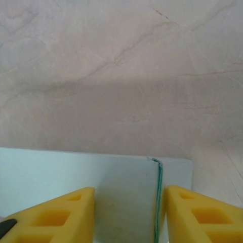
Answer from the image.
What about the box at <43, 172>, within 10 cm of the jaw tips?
Yes.
